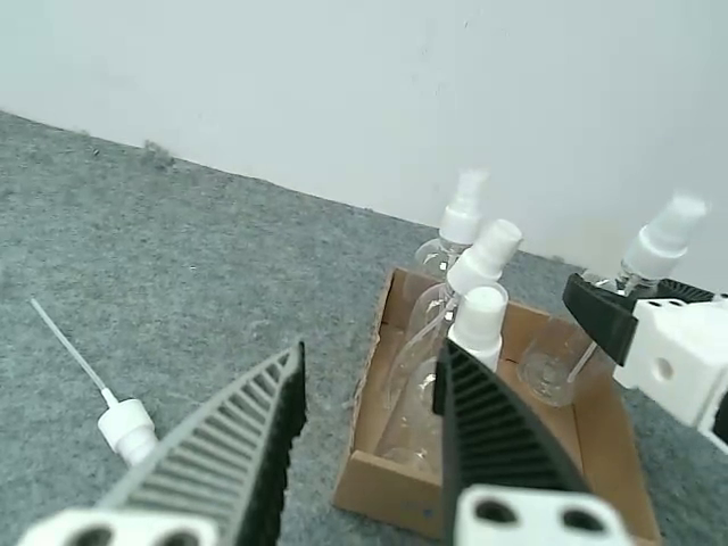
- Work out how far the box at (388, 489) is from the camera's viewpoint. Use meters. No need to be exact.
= 0.25
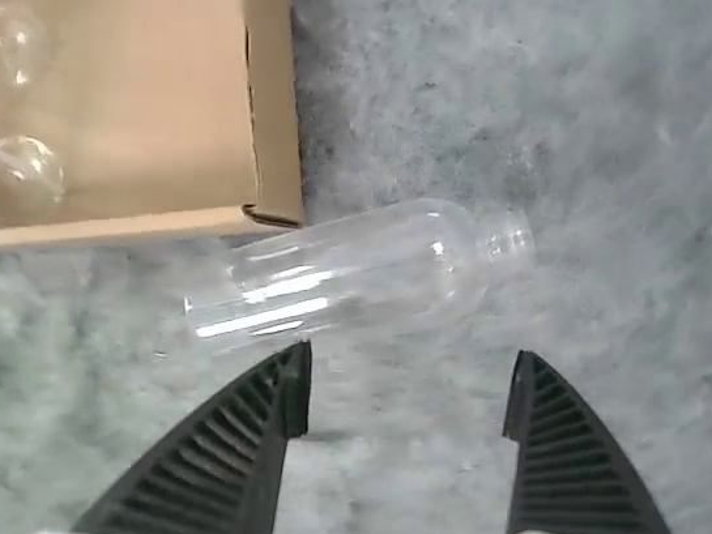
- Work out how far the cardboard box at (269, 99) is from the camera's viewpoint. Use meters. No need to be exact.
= 0.20
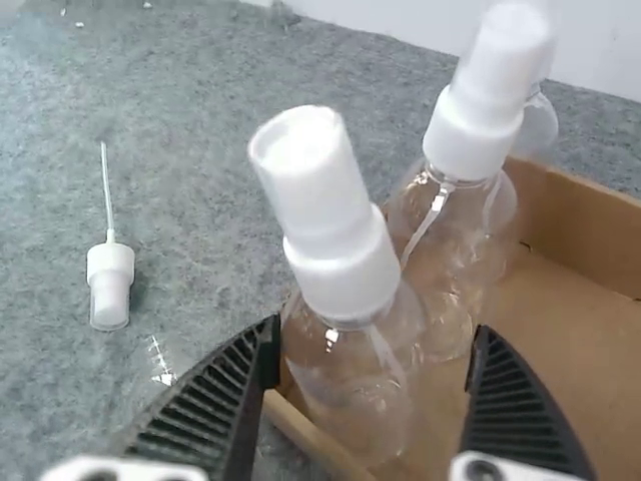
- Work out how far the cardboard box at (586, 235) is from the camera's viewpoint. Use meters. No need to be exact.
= 0.21
